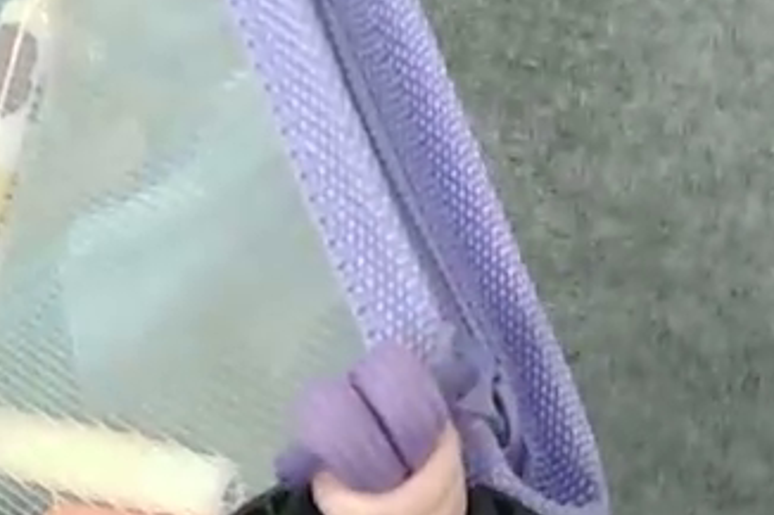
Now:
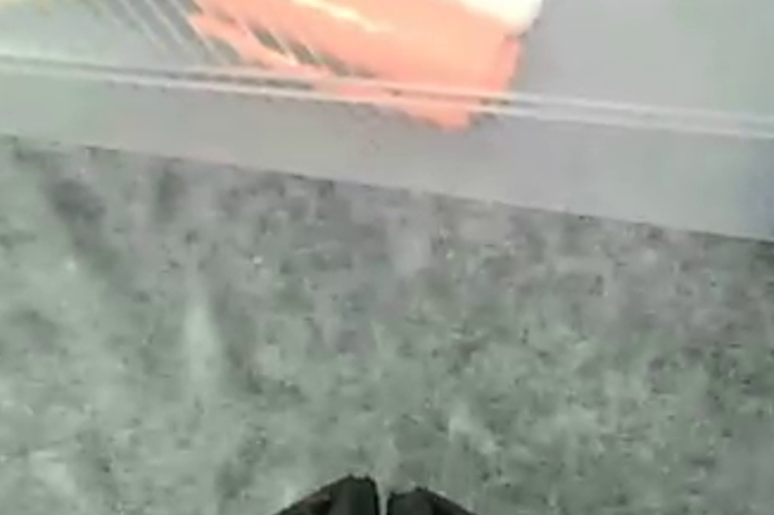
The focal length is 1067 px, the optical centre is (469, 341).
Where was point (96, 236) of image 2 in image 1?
out of view
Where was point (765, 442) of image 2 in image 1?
out of view
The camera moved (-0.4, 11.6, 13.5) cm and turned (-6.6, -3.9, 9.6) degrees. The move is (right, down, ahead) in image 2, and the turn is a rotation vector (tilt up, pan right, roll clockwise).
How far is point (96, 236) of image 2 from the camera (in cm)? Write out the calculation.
Match in image 1: out of view, so can't triangulate
Estimated depth ≈ 13.6 cm
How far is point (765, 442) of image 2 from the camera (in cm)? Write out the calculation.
Match in image 1: out of view, so can't triangulate
Estimated depth ≈ 14.0 cm
